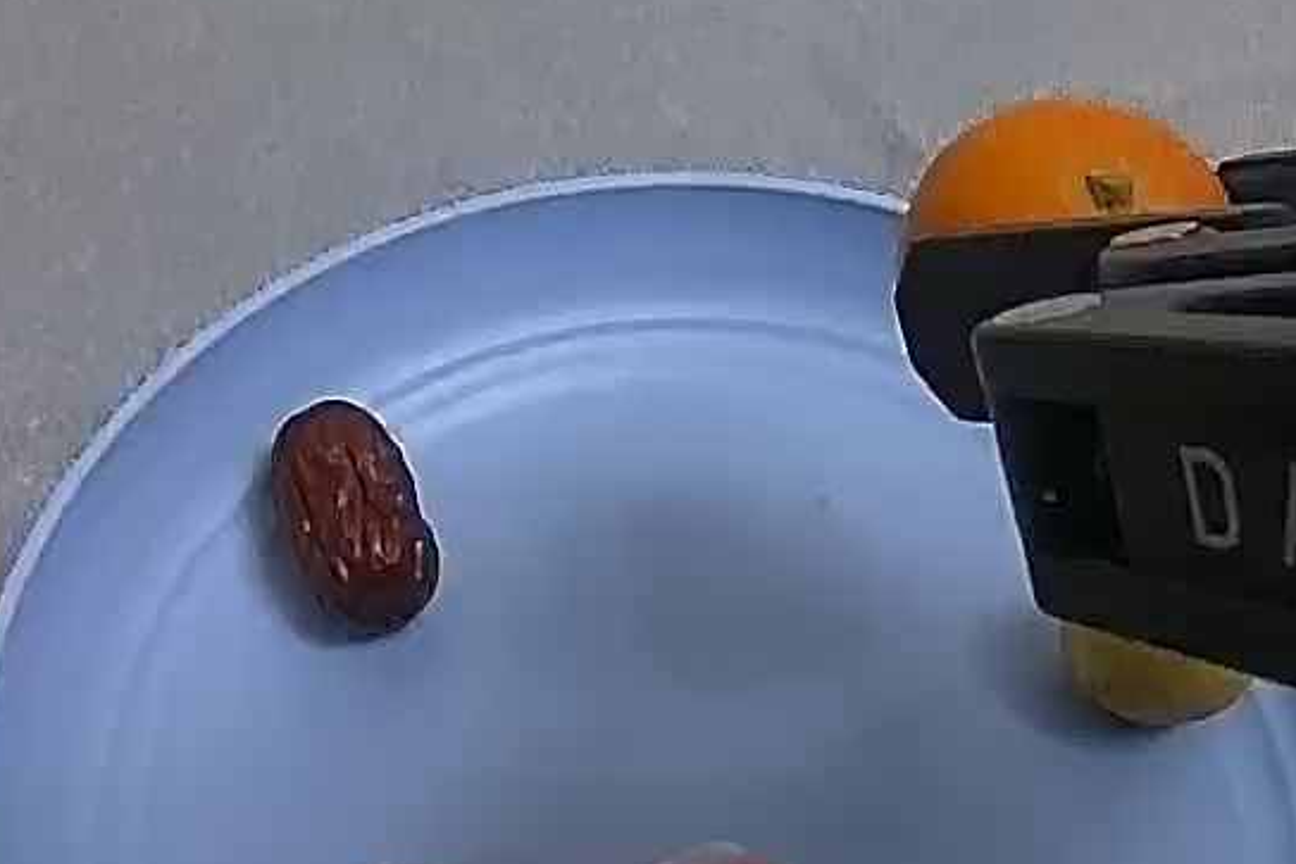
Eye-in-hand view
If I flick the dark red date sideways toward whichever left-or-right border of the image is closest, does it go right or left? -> Left.
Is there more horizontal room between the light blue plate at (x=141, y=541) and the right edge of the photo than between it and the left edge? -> Yes.
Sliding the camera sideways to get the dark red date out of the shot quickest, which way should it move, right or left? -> Right.
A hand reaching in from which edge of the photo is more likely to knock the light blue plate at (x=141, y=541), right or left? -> Left.
